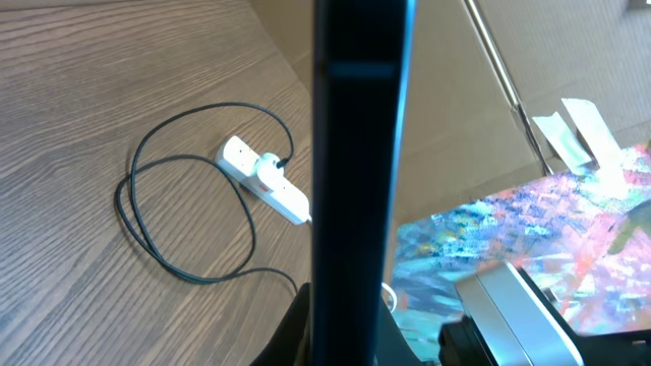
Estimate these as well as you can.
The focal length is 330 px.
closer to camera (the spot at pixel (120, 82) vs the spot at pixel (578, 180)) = spot at pixel (120, 82)
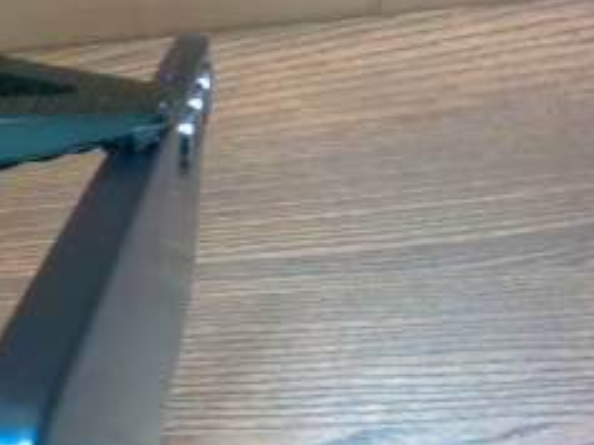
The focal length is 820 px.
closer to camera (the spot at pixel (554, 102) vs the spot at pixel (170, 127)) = spot at pixel (170, 127)
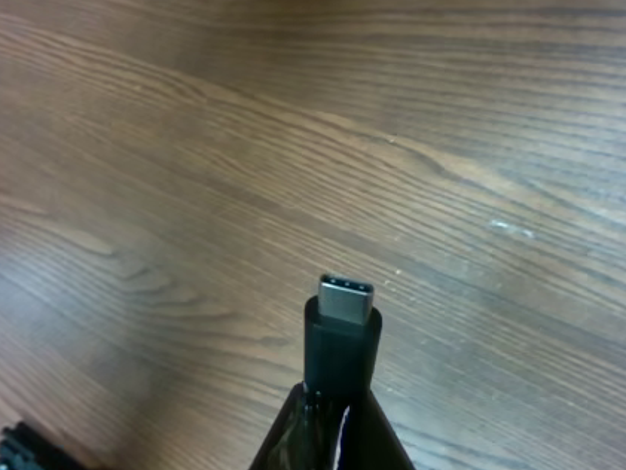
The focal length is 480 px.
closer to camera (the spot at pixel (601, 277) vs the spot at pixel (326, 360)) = spot at pixel (326, 360)
